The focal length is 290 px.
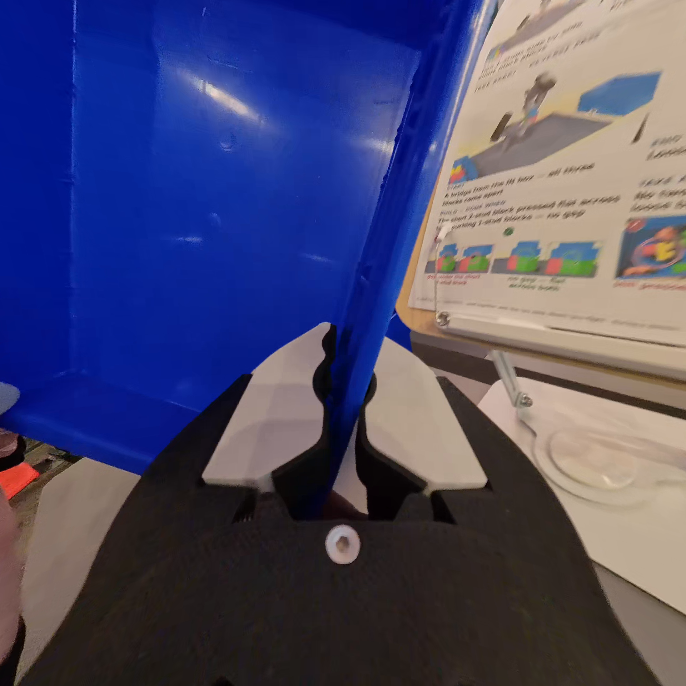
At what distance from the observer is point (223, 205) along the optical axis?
0.555ft

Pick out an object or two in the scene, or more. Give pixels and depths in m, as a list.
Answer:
- instruction sheet (556, 167): 0.201 m
- bin (208, 193): 0.169 m
- white paper (593, 520): 0.235 m

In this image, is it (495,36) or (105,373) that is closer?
(105,373)

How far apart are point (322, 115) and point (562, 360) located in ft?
0.675

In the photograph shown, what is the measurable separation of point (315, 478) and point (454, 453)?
0.035 meters

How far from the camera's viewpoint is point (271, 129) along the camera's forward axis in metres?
0.157

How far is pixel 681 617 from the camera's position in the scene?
184 millimetres

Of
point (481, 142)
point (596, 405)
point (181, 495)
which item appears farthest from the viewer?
point (596, 405)

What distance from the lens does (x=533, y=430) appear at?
312mm

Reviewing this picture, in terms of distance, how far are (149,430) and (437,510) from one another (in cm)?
18.2

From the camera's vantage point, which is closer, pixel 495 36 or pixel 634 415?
pixel 495 36

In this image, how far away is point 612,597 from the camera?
0.657 feet

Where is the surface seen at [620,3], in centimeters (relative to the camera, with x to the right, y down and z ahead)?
(18.6, -22.8, 19.3)

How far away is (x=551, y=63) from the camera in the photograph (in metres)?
0.216

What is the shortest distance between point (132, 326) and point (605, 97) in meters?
0.345

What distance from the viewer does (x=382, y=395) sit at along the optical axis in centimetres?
8.7

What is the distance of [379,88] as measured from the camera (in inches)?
5.78

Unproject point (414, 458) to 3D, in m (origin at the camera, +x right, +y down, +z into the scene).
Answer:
(0.017, 0.028, 0.069)
